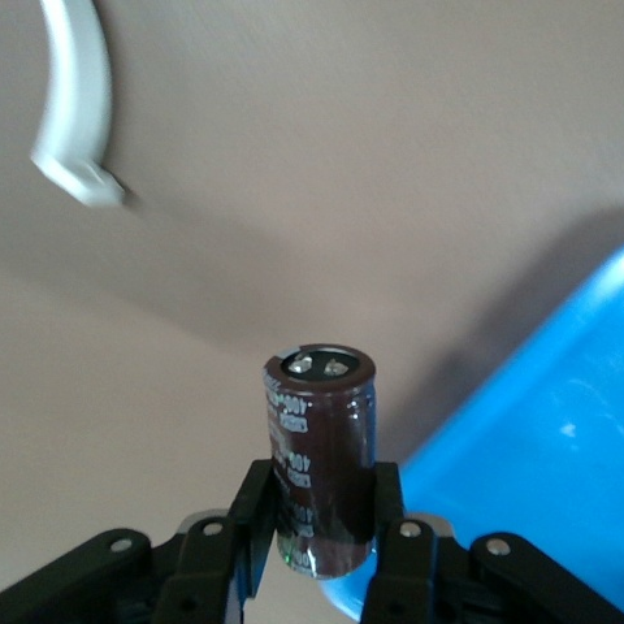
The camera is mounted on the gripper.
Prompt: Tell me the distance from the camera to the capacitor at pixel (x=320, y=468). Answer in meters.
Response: Looks like 0.132 metres.

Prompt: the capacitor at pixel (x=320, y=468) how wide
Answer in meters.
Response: It measures about 0.028 metres.

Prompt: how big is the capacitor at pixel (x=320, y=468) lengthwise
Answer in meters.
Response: 0.066 metres, roughly.

